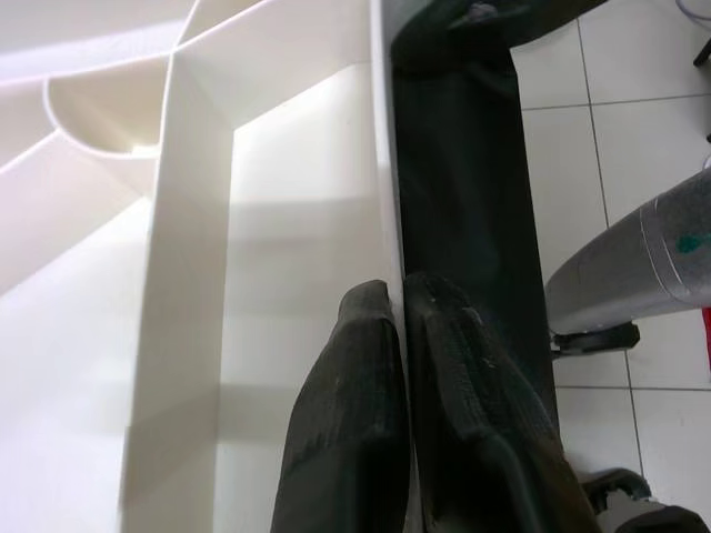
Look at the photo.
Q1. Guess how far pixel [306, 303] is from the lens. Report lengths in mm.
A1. 137 mm

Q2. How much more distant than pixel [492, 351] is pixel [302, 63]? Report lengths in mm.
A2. 87 mm

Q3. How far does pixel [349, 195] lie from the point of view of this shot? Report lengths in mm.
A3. 148 mm

